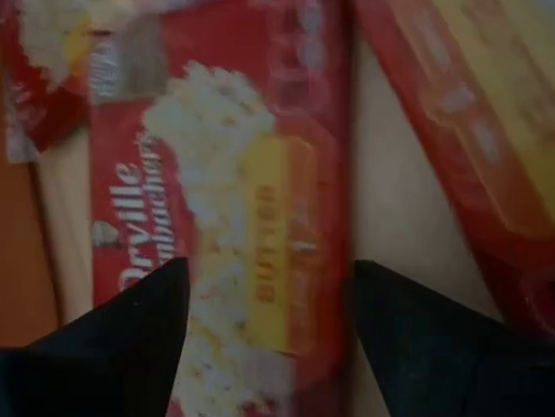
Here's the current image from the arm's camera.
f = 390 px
Prompt: I'd like the distance from the camera to the spot at pixel <316, 231>. Use inches. Round it. Leave out the unit.
Response: 5

Prompt: How far does the spot at pixel <261, 358> lie from the point of view of this shot? Use inches. Round it. Leave out the unit.
Response: 5

Prompt: Need depth of the spot at pixel <403, 204> from the camera. Use inches. Round it. Leave out the unit.
Response: 5

